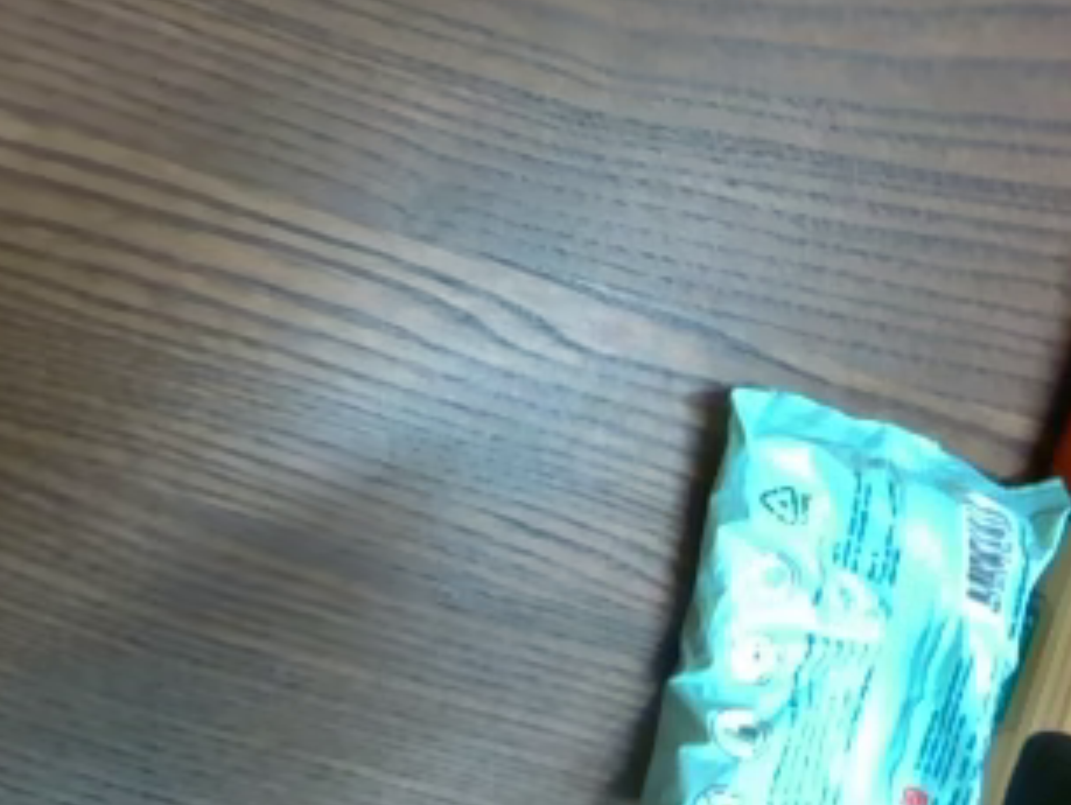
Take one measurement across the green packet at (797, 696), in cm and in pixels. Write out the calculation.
True size: about 6.8 cm
Edge pixels: (681, 670), (989, 739)
Size in pixels = sqrt((989 - 681)^2 + (739 - 670)^2) = 316 px
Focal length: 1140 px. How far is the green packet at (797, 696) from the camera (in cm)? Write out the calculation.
Distance from the camera = focal length * true size / size in pixels = 1140 * 6.8 / 316 = 24.5 cm
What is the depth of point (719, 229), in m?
0.272
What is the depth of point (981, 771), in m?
0.251
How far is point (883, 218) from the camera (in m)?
0.276
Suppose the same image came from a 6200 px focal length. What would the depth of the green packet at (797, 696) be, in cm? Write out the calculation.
Distance from the camera = focal length * true size / size in pixels = 6200 * 6.8 / 316 = 133.4 cm
